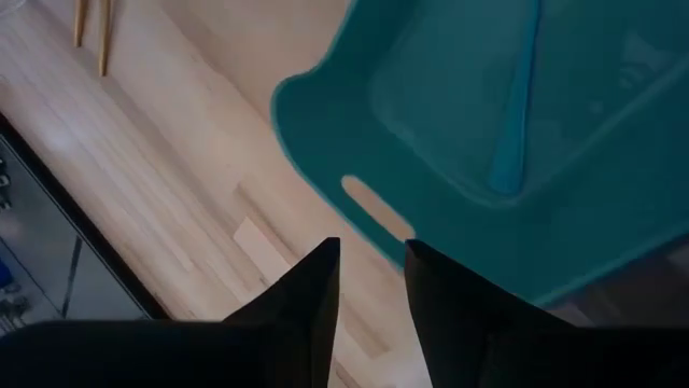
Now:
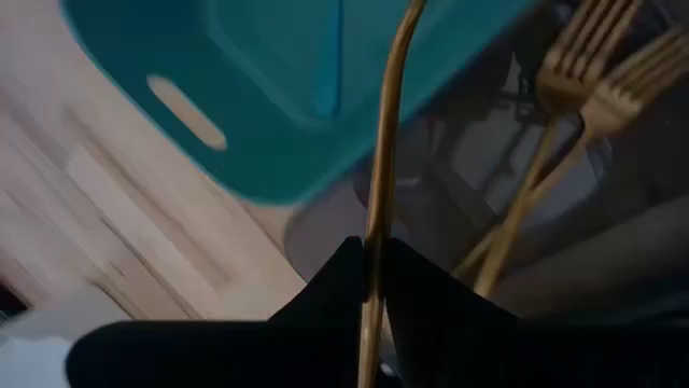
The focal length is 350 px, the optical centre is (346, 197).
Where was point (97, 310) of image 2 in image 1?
hidden
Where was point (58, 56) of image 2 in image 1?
[236, 144]
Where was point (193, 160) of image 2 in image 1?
[389, 258]
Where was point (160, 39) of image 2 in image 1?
[348, 136]
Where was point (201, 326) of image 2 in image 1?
on the gripper
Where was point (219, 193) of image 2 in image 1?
[379, 264]
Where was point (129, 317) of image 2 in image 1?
hidden
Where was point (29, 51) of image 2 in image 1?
[213, 141]
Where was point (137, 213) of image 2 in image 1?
hidden
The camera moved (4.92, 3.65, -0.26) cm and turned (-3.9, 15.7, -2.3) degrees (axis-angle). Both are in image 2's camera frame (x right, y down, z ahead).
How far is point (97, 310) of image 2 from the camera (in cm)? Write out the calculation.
In image 1: hidden, so can't triangulate
Estimated depth ~ 36.0 cm
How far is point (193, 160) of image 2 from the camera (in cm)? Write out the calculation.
In image 1: (389, 258)
Lens distortion: small
Without the rotation = (389, 258) rotated by (3.9, -15.7, 2.3) degrees = (290, 234)
Shift in x = 290 - 193 = 97 px
Pixels from centre = 290 - 346 = -56 px
Depth = (focal length * move right - pixels from centre * move ahead) / shift = (350 * 4.92 - (-56) * (-0.26)) / 97 = (1722 - 14.56) / 97 = 1707.44 / 97 = 17.6 cm
